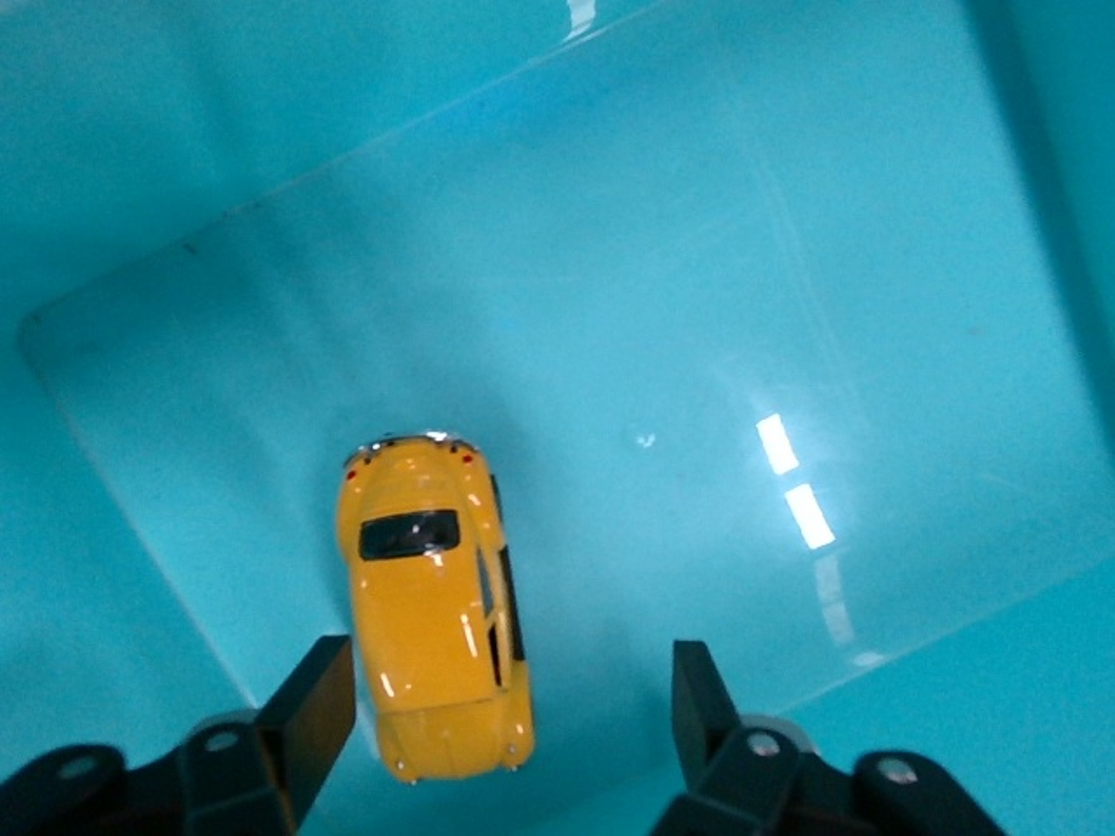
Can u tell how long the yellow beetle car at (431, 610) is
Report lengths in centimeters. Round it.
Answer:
It comes to about 10 centimeters.
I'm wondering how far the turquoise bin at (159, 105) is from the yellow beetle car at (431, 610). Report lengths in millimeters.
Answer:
Best guess: 127 millimeters.
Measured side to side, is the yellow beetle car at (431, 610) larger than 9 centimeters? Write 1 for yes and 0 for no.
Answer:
0
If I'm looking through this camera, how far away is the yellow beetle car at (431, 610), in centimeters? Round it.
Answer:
Estimated at 17 centimeters.
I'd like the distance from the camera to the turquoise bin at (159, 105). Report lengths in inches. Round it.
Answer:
I'd say 5 inches.
